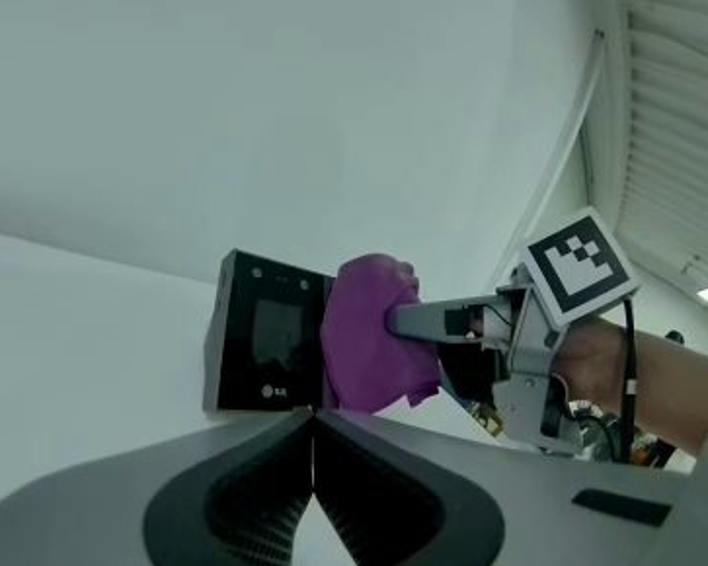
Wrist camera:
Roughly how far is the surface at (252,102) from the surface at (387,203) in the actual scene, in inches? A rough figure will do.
Roughly 16 in
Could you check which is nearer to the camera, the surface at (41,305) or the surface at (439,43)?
The surface at (41,305)
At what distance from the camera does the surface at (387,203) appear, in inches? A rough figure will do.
Roughly 28 in
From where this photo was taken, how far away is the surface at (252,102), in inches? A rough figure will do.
Roughly 16 in
